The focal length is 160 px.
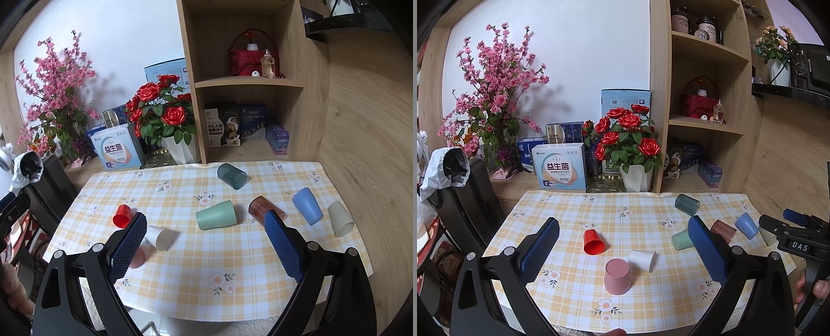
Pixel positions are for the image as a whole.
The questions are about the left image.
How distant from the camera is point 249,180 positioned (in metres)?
0.59

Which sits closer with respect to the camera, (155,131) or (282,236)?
(282,236)

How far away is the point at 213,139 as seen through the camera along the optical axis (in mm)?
842

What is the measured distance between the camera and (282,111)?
71.4 centimetres

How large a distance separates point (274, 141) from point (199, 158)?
0.39m

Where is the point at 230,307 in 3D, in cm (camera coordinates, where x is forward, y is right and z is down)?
(26.0, 5.9, 30.3)

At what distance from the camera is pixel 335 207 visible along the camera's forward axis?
36.2 centimetres

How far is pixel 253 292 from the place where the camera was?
0.917ft

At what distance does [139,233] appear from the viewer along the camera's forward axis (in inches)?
3.98

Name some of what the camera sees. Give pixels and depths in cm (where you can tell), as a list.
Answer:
- red cup (122, 216): 48.5 cm
- blue cup (307, 206): 39.4 cm
- dark teal cup (231, 176): 54.0 cm
- beige cup (340, 218)
- white cup (161, 237): 38.5 cm
- brown cup (261, 205): 41.9 cm

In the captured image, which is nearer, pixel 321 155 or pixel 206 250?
pixel 206 250

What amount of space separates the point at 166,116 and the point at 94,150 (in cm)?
88.1

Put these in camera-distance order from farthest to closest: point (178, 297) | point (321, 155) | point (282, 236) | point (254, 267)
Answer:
point (321, 155)
point (254, 267)
point (178, 297)
point (282, 236)

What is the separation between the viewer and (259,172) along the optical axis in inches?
24.63

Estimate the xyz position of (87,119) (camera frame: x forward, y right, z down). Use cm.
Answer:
(95.7, -91.5, -41.1)

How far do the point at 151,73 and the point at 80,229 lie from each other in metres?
0.83

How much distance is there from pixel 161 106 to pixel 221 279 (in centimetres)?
54.0

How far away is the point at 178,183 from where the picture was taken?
63.5cm
